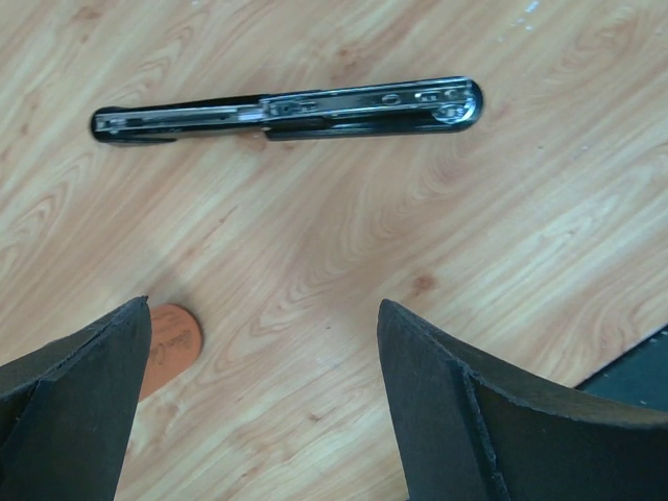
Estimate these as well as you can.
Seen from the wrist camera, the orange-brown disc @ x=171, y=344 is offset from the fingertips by 2.5 inches to the left.
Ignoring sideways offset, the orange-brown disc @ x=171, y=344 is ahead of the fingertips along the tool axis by 2.6 inches.
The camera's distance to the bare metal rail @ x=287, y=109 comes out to 12.3 inches.
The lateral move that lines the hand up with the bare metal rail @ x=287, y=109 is 0.6 inches to the right.
